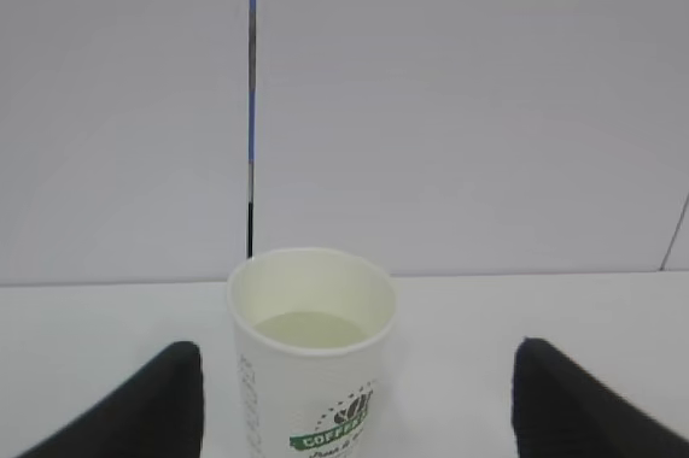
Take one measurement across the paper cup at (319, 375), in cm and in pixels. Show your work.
True size ≈ 6.6 cm
Endpoints: (241, 386), (378, 368)
Size in pixels = √((378 - 241)² + (386 - 368)²) = 138 px
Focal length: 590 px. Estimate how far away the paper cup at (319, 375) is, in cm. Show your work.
Depth = focal length × true size / size in pixels = 590 × 6.6 / 138 = 28.2 cm
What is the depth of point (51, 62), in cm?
40.8
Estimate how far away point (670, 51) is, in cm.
47.4
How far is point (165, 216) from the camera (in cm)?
47.5
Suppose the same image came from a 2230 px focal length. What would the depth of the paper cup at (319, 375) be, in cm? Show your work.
Depth = focal length × true size / size in pixels = 2230 × 6.6 / 138 = 106.7 cm
